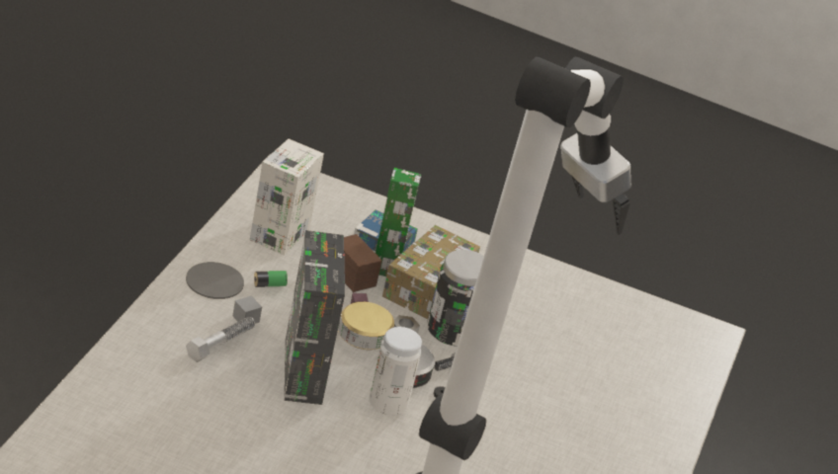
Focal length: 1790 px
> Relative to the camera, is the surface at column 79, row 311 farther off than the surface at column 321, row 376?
yes
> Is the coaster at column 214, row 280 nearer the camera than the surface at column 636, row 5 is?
yes
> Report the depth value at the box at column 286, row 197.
~9.5 ft
